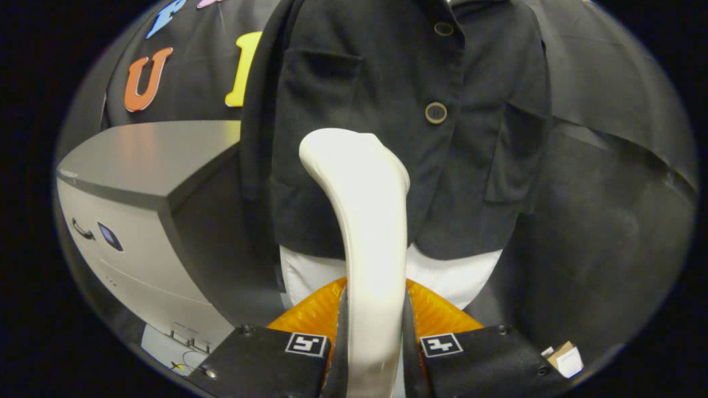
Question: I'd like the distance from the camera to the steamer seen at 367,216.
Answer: 12.0 centimetres

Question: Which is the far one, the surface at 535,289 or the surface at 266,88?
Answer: the surface at 535,289

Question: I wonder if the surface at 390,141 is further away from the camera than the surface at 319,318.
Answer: yes

